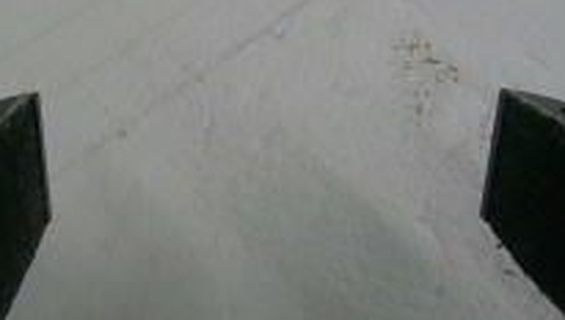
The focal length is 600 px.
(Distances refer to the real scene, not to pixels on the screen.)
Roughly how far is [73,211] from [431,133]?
8.3 centimetres

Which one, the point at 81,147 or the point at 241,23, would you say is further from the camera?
the point at 241,23

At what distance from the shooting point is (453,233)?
132 millimetres

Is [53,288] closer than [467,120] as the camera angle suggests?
Yes

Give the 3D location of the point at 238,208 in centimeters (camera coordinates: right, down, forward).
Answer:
(-1.0, 1.0, 13.2)

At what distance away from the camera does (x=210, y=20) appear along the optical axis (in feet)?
0.518

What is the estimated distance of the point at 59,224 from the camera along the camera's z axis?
0.417ft

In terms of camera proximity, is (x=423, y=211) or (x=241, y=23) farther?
(x=241, y=23)

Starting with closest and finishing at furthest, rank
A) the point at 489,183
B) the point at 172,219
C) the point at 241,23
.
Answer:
the point at 489,183, the point at 172,219, the point at 241,23

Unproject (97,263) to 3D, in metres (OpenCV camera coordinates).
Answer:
(-0.039, 0.022, 0.124)

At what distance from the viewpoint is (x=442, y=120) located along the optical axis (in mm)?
146

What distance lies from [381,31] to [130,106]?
0.068 m

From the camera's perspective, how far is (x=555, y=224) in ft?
0.293

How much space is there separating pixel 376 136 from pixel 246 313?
51 millimetres

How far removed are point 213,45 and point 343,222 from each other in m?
0.057

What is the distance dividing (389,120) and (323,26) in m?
0.032

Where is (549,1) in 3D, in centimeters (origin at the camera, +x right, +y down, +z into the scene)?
(7.1, -4.3, 16.7)

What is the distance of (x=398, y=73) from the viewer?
152mm

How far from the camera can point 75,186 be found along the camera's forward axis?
0.132m

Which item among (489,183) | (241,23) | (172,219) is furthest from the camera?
(241,23)

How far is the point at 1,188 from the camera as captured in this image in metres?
0.078

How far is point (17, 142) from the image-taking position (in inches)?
3.32

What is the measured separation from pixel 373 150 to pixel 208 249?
0.044 metres
